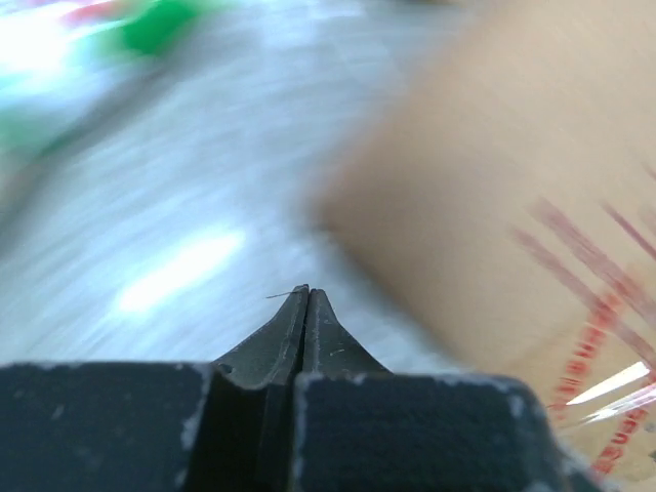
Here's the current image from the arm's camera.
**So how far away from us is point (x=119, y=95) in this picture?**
Approximately 11.1in.

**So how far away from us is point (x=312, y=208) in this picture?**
Approximately 13.4in.

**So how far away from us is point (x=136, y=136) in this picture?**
Approximately 12.8in.

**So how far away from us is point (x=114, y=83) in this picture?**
Approximately 10.5in.

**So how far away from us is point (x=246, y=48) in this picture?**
Approximately 13.3in.

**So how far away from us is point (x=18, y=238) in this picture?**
Approximately 12.2in.

